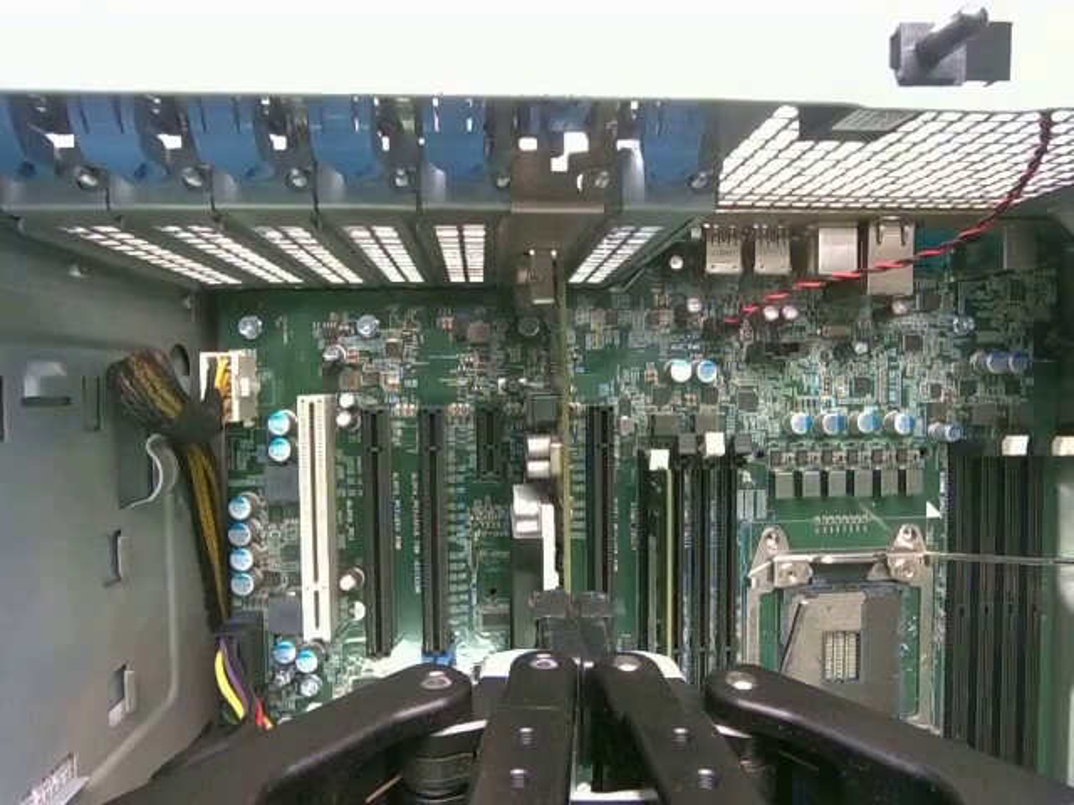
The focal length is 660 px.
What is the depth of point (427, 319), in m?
0.243
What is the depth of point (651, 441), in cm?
25.0
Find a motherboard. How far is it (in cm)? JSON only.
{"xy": [725, 470], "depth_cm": 24.6}
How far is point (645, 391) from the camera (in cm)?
25.0
